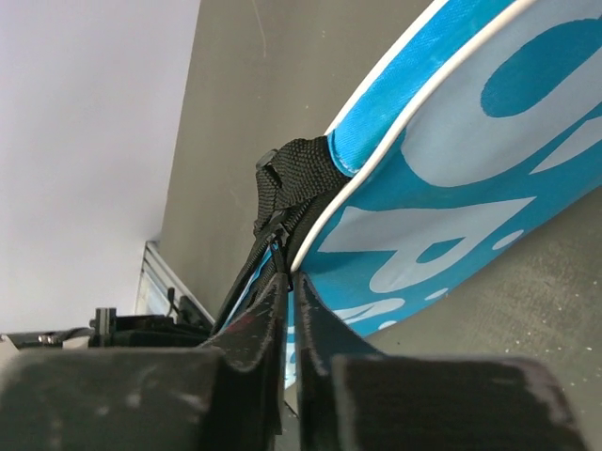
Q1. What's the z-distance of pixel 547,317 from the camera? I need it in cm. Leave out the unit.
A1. 27.7

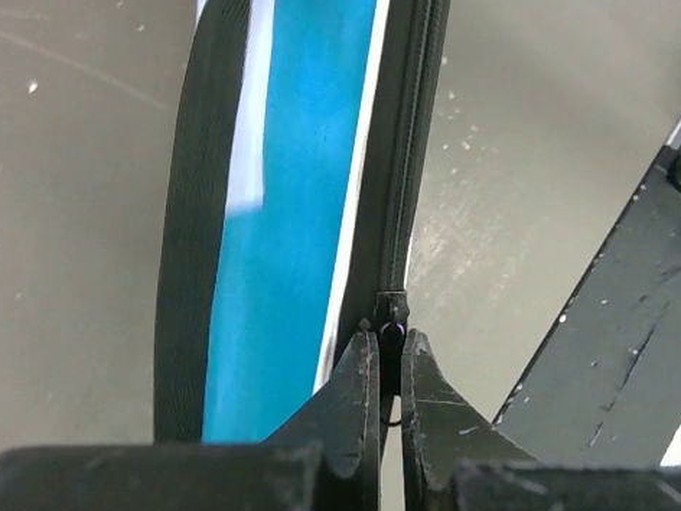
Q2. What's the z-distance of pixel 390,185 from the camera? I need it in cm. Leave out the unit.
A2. 14.6

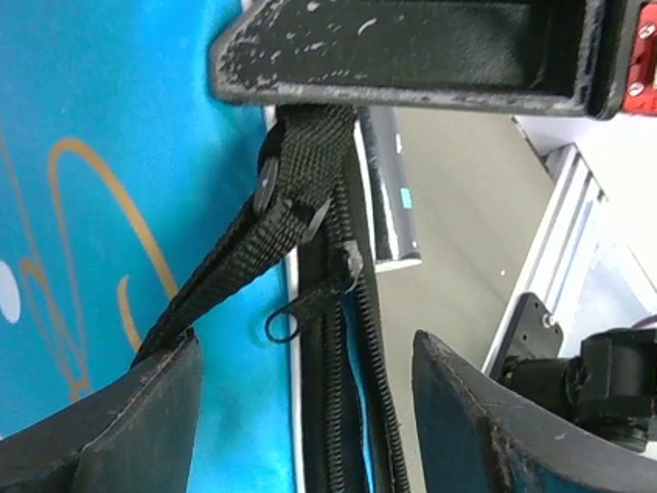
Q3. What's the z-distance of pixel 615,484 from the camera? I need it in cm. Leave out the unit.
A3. 6.3

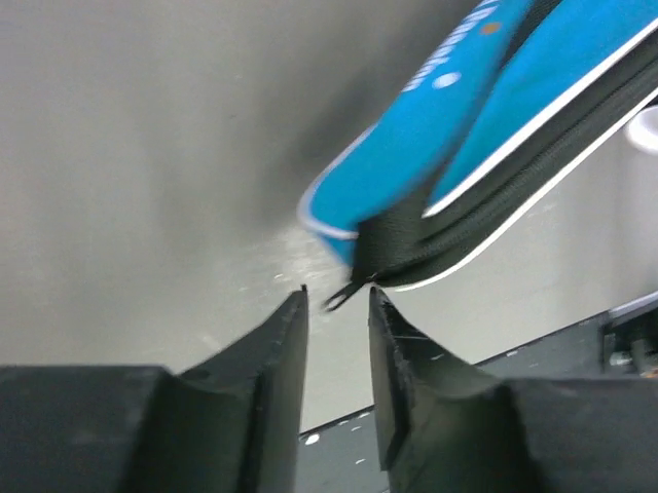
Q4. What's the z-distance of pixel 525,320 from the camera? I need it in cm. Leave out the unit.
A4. 34.6

